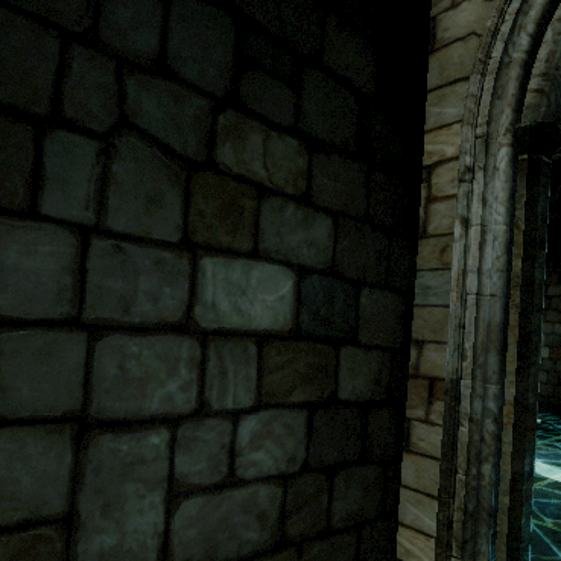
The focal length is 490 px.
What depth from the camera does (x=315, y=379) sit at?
2605 millimetres

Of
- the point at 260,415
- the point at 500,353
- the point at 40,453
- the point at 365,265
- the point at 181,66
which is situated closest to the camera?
the point at 40,453

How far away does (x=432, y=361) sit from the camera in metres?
2.95

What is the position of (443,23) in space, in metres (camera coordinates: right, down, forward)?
(1.10, -1.70, 3.23)

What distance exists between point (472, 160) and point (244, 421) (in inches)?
78.2

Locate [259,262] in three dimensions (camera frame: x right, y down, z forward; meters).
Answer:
(-0.09, -0.08, 2.42)

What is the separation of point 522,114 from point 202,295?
7.13 feet

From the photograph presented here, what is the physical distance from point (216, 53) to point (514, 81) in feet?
5.49

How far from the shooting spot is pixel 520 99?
2799mm

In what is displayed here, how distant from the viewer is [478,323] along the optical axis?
2.70 metres

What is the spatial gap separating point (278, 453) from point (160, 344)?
2.78ft

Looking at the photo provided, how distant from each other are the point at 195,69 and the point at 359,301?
1.44 m

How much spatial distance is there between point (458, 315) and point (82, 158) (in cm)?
203

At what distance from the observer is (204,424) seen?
2228 mm

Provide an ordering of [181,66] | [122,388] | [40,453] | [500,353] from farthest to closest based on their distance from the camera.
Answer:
[500,353] → [181,66] → [122,388] → [40,453]

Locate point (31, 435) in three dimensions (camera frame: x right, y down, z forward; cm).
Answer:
(-87, 56, 185)

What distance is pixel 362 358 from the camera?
2831 mm

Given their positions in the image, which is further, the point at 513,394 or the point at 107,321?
the point at 513,394

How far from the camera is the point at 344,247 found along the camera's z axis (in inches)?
109

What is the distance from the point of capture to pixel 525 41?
2697 mm

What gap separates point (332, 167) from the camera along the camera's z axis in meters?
2.73

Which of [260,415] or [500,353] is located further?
[500,353]

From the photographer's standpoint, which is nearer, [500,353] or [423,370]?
[500,353]
